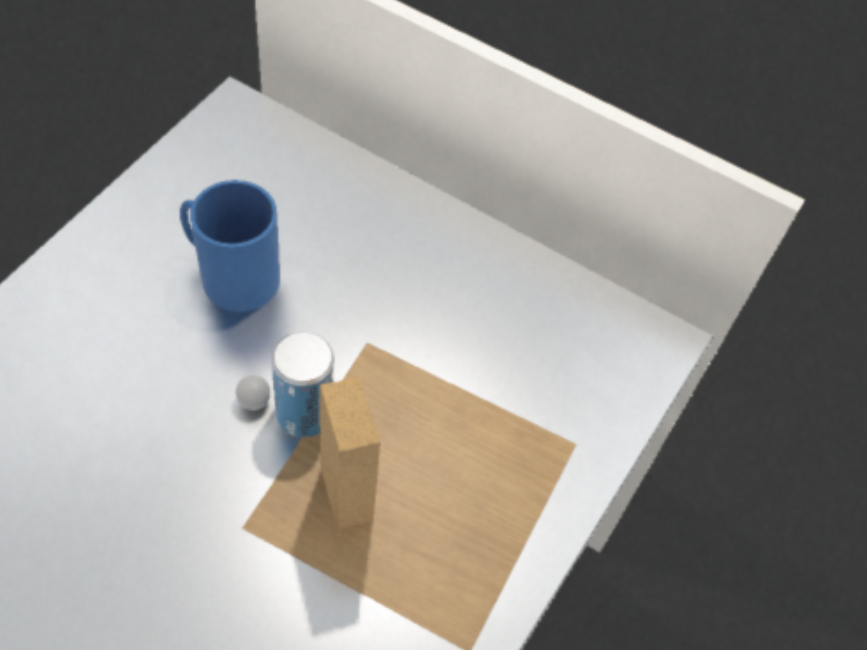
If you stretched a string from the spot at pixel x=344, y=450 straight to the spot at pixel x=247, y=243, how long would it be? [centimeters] 30.9
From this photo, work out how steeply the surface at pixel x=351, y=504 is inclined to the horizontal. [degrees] 90
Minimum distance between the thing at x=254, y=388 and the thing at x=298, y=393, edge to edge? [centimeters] 0.7
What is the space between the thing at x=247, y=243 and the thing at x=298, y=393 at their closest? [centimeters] 12.3
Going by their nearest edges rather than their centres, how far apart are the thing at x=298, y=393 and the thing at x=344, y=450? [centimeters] 4.0
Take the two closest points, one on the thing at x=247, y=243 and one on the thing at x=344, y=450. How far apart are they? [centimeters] 22.8
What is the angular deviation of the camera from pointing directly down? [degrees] 34
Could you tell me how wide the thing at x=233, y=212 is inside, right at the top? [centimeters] 8.8
